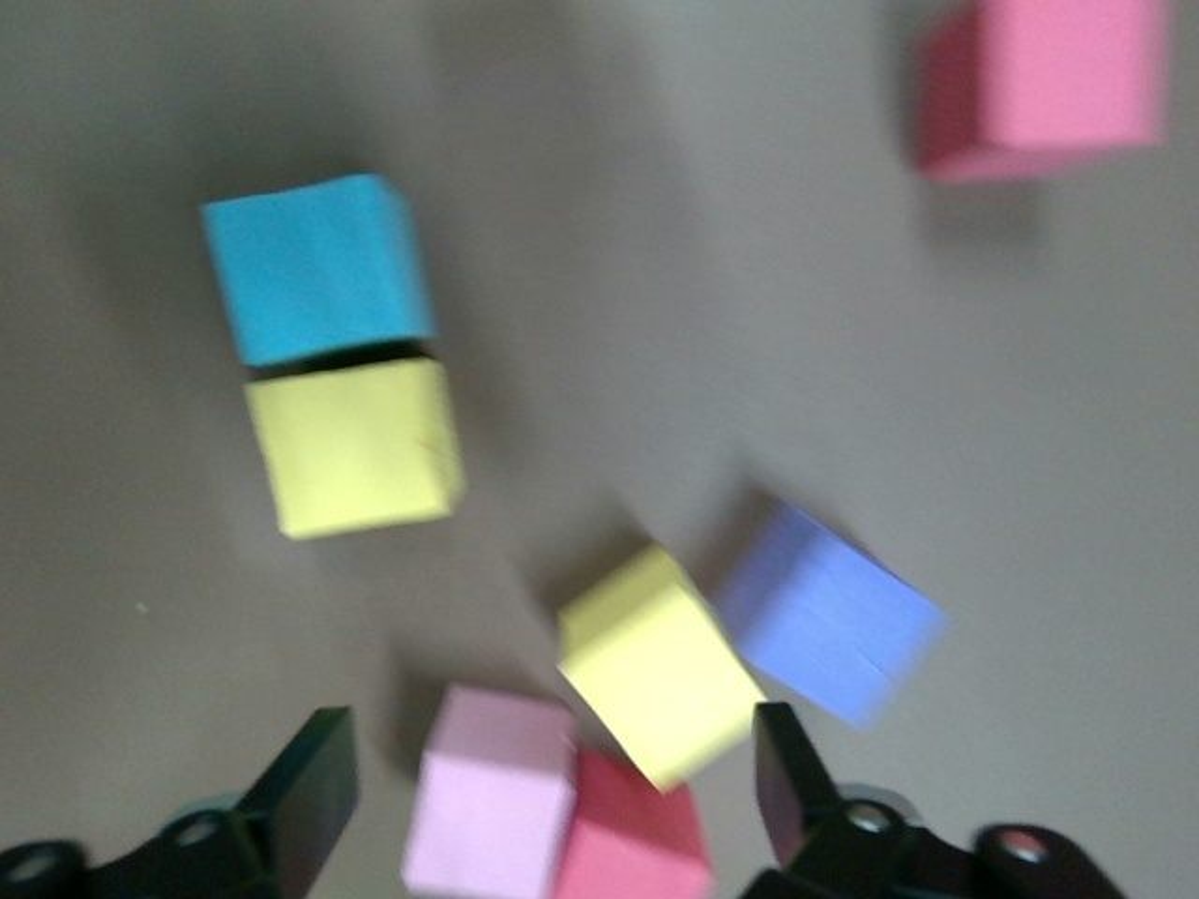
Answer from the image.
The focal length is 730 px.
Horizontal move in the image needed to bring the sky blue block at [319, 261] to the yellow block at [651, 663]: right.
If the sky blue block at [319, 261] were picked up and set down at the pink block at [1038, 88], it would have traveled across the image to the right.
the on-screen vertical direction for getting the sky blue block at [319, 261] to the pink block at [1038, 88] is up
